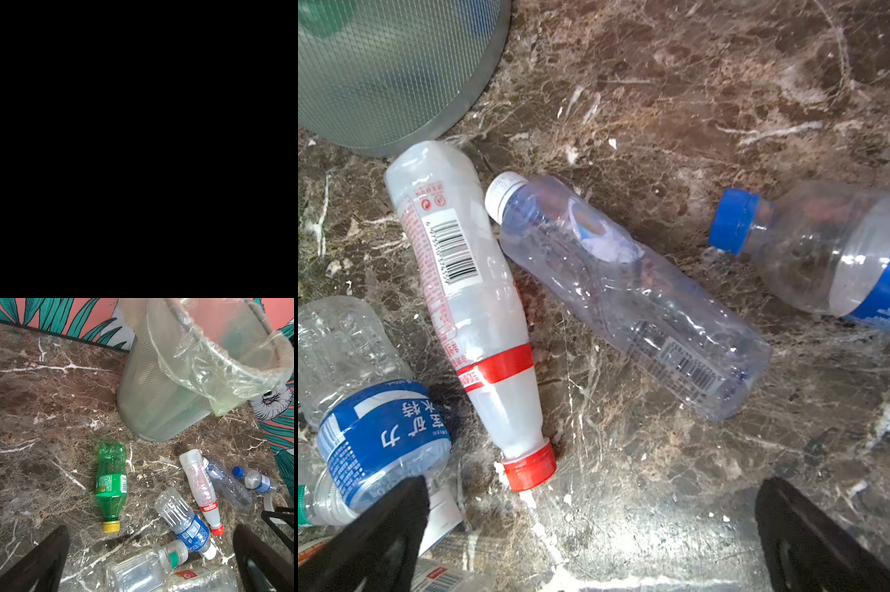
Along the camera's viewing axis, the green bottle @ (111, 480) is 0.311 m out.
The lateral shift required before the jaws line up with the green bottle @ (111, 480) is 0.069 m to the left.
